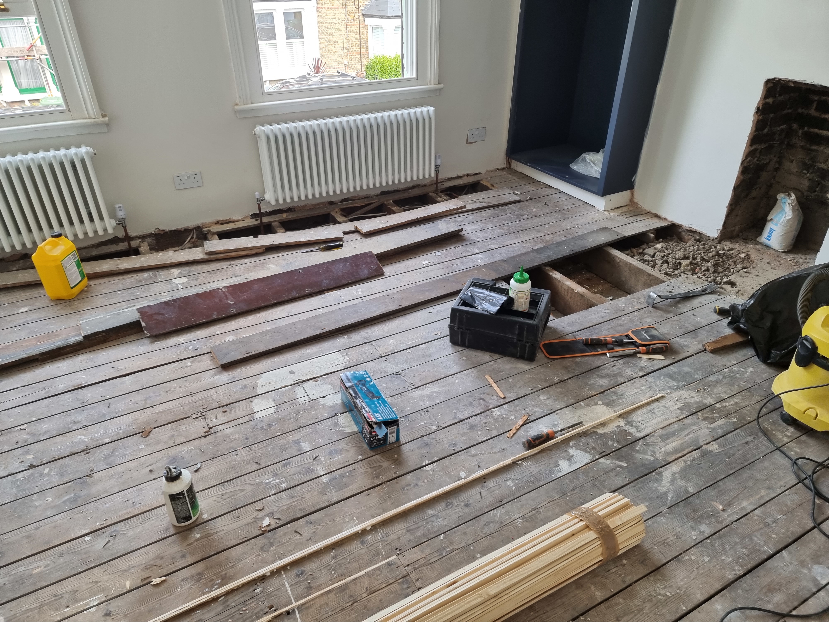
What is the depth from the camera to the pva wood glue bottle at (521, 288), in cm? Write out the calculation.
Opposite edges: (522, 265), (518, 310)
True span across the line of sight: about 18.5 cm
Apparent span = sqrt((522 - 518)^2 + (310 - 265)^2) = 45 px
Focal length: about 570 px
Distance from the camera = focal length * true span / apparent span = 570 * 18.5 / 45 = 234.3 cm
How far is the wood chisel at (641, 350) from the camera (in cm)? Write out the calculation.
Opposite edges: (606, 355), (662, 355)
True span across the line of sight: about 22.9 cm
Apparent span = 662 - 606 = 56 px
Distance from the camera = focal length * true span / apparent span = 570 * 22.9 / 56 = 233.1 cm
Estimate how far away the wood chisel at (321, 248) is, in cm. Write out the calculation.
Opposite edges: (299, 251), (343, 245)
True span across the line of sight: about 24.3 cm
Apparent span = sqrt((343 - 299)^2 + (251 - 245)^2) = 44 px
Distance from the camera = focal length * true span / apparent span = 570 * 24.3 / 44 = 314.8 cm
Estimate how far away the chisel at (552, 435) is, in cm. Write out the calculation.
Opposite edges: (522, 445), (582, 421)
True span across the line of sight: about 22.1 cm
Apparent span = sqrt((582 - 522)^2 + (445 - 421)^2) = 65 px
Distance from the camera = focal length * true span / apparent span = 570 * 22.1 / 65 = 193.8 cm
